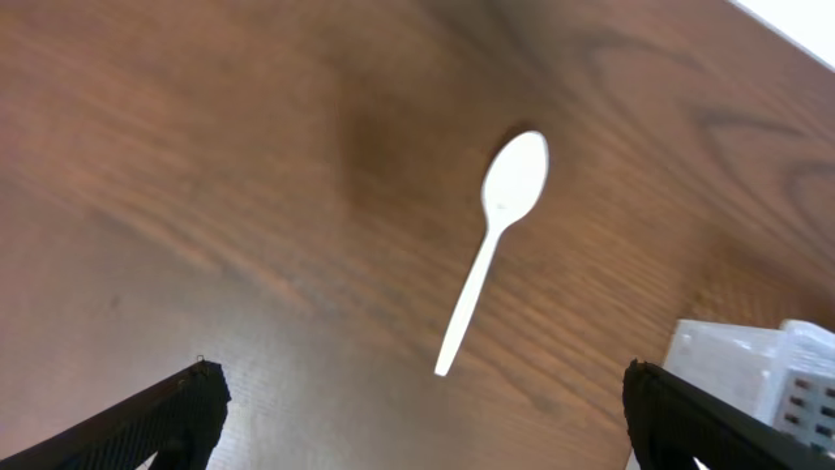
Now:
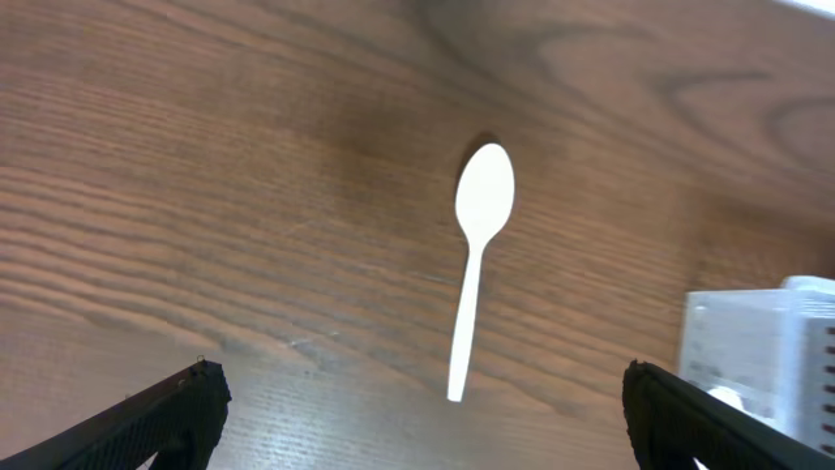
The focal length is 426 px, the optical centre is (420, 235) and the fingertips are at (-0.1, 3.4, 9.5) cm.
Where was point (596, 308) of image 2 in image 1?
[593, 316]
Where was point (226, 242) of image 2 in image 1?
[248, 167]
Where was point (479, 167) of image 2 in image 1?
[516, 153]
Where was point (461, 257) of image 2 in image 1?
[477, 237]
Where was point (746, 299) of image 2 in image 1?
[737, 335]
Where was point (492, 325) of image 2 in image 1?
[492, 310]
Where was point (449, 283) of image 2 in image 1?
[460, 260]
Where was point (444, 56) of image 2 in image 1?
[504, 37]
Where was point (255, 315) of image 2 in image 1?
[262, 246]
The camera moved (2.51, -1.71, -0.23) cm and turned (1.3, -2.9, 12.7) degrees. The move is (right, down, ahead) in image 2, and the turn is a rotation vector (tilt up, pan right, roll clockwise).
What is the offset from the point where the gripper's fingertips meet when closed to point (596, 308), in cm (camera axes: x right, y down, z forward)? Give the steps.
Same point in image 1: (593, 316)
Lens distortion: small
Corrected for the turn = (593, 316) rotated by (-1.3, 2.9, -12.7) degrees = (634, 284)
Parallax in x = 634 - 596 = 38 px
Pixels from centre = 634 - 420 = 214 px
Depth = (focal length * move right - pixels from centre * move ahead) / parallax = (426 * 2.51 - 214 * (-0.23)) / 38 = (1069.26 - (-49.22)) / 38 = 1118.48 / 38 = 29.4 cm
Right of the camera = (x - centre x) * depth / focal length = (596 - 420) * 29.4 / 426 = 12.1 cm
Down from the camera = (y - centre y) * depth / focal length = (308 - 235) * 29.4 / 426 = 5.0 cm
Offset = (right, down, depth) - fingertips = (12.1, 5.0, 29.4) - (-0.1, 3.4, 9.5) = (12.2, 1.6, 19.9) cm
Between the fingers? no
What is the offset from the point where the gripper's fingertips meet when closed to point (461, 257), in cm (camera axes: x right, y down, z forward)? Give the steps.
Same point in image 1: (477, 237)
Lens distortion: small
Corrected for the turn = (477, 237) rotated by (-1.3, 2.9, -12.7) degrees = (499, 232)
Parallax in x = 499 - 461 = 38 px
Pixels from centre = 499 - 420 = 79 px
Depth = (focal length * move right - pixels from centre * move ahead) / parallax = (426 * 2.51 - 79 * (-0.23)) / 38 = (1069.26 - (-18.17)) / 38 = 1087.43 / 38 = 28.6 cm
Right of the camera = (x - centre x) * depth / focal length = (461 - 420) * 28.6 / 426 = 2.8 cm
Down from the camera = (y - centre y) * depth / focal length = (257 - 235) * 28.6 / 426 = 1.5 cm
Offset = (right, down, depth) - fingertips = (2.8, 1.5, 28.6) - (-0.1, 3.4, 9.5) = (2.9, -1.9, 19.1) cm
Between the fingers? no
